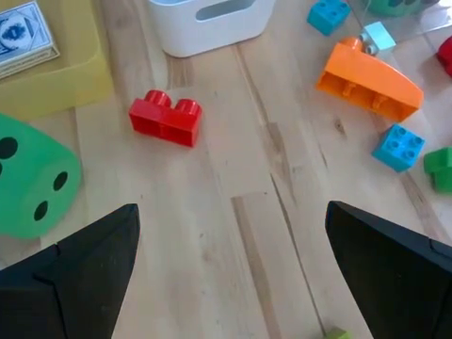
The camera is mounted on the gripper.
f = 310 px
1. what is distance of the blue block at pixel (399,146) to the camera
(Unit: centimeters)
28.2 cm
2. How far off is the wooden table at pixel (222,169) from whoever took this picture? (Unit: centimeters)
29.7 cm
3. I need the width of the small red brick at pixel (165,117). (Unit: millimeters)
38 mm
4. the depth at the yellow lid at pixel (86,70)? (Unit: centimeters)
26.6 cm
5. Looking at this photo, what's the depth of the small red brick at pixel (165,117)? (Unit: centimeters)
27.8 cm
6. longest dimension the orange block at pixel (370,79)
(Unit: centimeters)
9.6 cm
